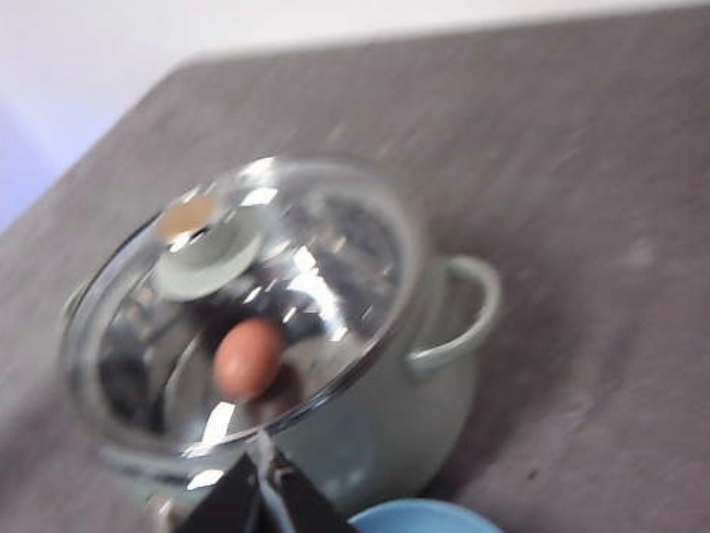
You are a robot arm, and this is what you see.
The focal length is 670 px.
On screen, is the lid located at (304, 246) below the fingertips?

no

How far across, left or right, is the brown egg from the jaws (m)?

0.01 metres to the left

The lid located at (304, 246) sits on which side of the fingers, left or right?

right

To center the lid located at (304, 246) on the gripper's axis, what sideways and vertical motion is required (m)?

0.03 metres to the right; 0.04 metres down

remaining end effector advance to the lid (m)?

roughly 0.35 metres

